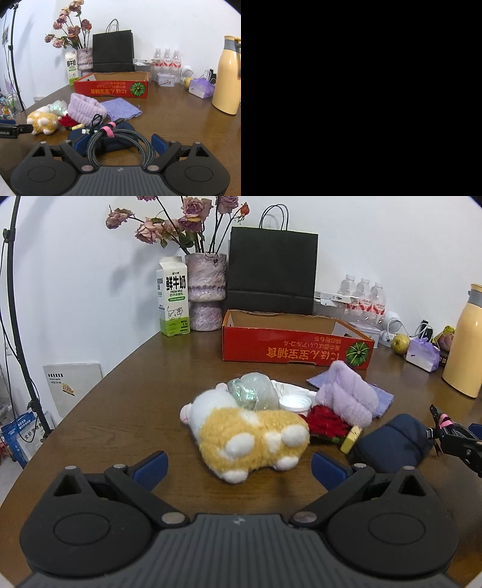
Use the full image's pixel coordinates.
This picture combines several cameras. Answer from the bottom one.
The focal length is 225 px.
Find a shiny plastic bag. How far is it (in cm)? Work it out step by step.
Location: (252, 392)
Opposite edges: (229, 391), (276, 390)
Size in the image = √((276 - 229)² + (391 - 390)²) = 47 px
Physical size ≈ 5.6 cm
Depth = focal length · physical size / size in the image = 225 · 5.6 / 47 = 26.8 cm
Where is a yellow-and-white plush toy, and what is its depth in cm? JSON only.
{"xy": [250, 437], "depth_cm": 17.6}
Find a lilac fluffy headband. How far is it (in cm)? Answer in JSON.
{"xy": [346, 395], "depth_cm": 22.3}
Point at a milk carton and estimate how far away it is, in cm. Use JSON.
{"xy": [173, 298], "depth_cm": 56.6}
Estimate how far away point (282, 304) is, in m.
0.608
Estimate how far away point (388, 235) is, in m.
0.533
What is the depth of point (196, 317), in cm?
64.2
